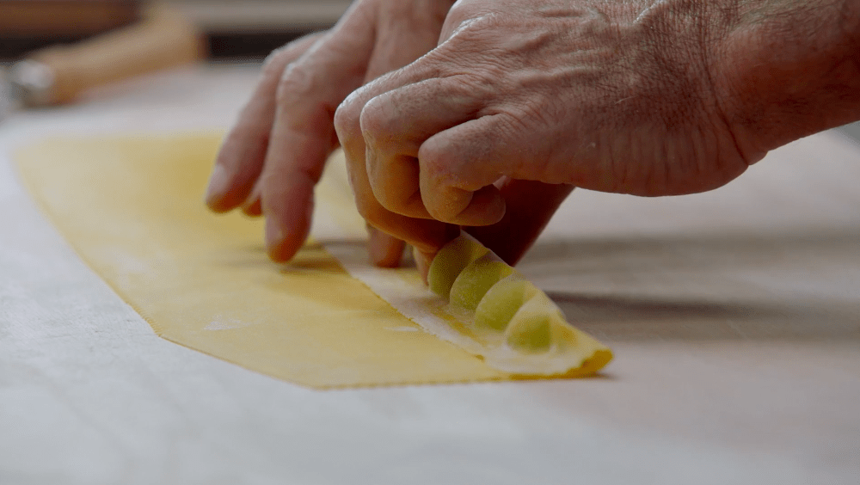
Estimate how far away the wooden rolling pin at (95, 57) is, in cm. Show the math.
Edge pixels: (18, 91), (201, 30)
True size ≈ 22.2 cm
Size in pixels = √((201 - 18)² + (91 - 30)²) = 193 px
Focal length ≈ 2070 px
Depth = focal length · true size / size in pixels = 2070 · 22.2 / 193 = 238.1 cm
